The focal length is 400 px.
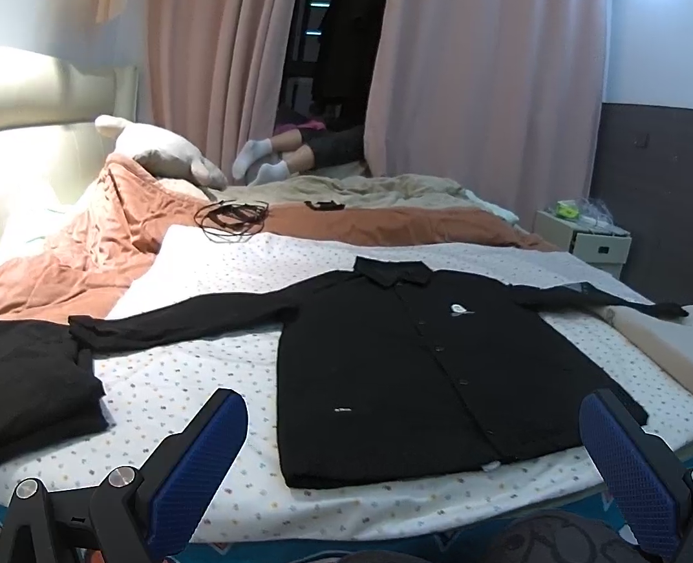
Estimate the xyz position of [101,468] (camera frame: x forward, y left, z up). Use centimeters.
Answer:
(35.0, 28.9, -21.0)

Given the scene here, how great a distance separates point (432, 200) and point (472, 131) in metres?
0.673

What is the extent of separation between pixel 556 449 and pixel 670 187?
1.868 m

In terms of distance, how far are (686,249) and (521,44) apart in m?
1.391

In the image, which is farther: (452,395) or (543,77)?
(543,77)

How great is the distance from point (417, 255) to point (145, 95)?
5.639ft

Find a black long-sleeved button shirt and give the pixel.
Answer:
(426, 362)

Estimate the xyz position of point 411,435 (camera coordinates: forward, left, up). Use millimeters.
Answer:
(435, -72, -183)

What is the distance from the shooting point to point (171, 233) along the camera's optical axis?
42.28 inches

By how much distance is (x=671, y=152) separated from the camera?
141.4cm

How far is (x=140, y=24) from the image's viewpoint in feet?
5.258

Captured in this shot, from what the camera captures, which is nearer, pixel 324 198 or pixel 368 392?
pixel 368 392

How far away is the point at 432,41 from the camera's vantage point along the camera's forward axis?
1.713 meters

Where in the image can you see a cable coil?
[230, 212]

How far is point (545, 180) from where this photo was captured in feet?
6.365

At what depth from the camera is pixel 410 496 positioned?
37.4 centimetres

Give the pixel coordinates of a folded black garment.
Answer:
(13, 395)

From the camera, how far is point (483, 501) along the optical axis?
0.374 m

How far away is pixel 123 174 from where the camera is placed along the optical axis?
107.9 cm

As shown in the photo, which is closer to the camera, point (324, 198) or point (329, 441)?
point (329, 441)
